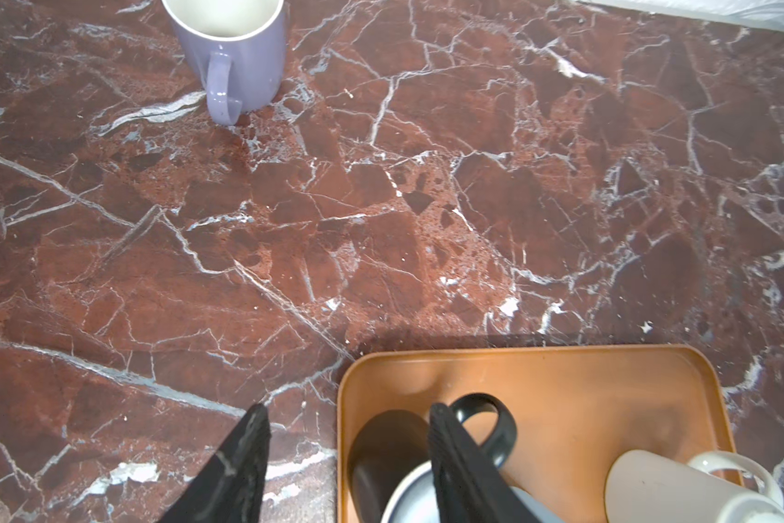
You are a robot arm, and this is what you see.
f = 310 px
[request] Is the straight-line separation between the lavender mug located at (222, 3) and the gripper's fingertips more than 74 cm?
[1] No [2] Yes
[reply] 1
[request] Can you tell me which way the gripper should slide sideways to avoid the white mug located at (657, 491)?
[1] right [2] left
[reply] 2
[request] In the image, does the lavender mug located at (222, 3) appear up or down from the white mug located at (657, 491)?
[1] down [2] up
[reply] 2
